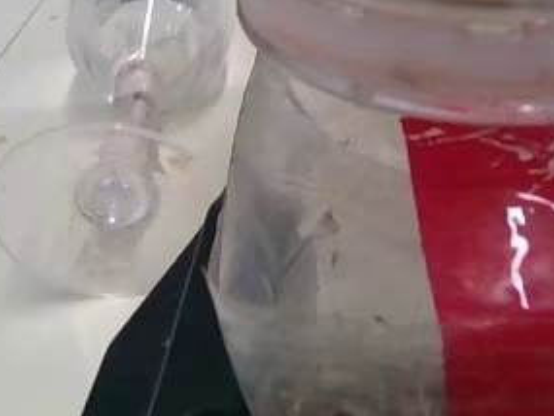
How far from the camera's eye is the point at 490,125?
58 mm

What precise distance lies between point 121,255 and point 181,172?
4.5cm

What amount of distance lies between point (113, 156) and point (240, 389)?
0.259 meters

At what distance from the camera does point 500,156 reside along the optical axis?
0.192ft

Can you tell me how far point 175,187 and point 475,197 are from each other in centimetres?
25.4

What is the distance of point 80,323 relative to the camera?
269 mm

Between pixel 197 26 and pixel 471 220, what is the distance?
31.0 cm

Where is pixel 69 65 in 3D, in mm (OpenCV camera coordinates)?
(-103, -72, 394)

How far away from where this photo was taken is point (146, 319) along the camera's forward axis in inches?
2.83

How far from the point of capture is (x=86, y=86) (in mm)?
376

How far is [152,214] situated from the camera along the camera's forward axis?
0.297 meters

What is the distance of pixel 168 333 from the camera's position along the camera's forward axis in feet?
0.229

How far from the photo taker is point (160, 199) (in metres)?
0.303

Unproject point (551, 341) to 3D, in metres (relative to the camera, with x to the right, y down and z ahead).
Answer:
(0.020, 0.010, 0.054)

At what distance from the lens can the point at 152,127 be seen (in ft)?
1.096

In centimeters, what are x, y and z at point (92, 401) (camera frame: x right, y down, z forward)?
(-1.5, 1.5, 6.7)
